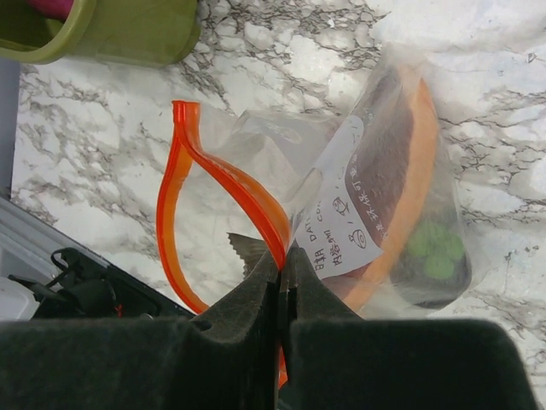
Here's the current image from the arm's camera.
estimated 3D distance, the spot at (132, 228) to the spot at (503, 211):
46.7 cm.
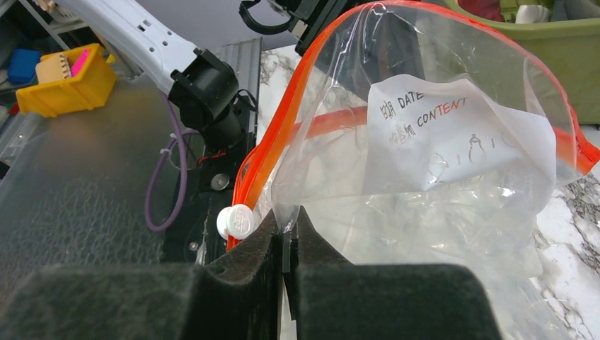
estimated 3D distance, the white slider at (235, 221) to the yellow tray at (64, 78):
70.8 cm.
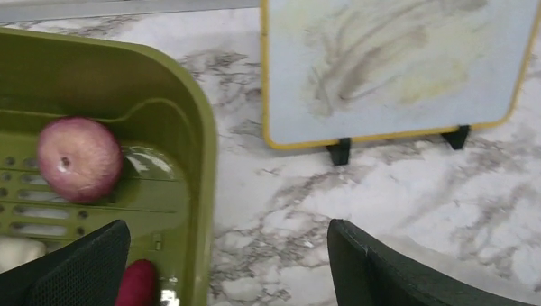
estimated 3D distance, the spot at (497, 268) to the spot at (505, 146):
15.4 cm.
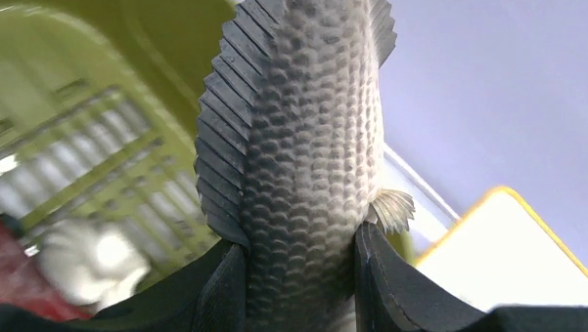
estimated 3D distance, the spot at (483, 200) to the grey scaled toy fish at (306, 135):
35.9 cm.
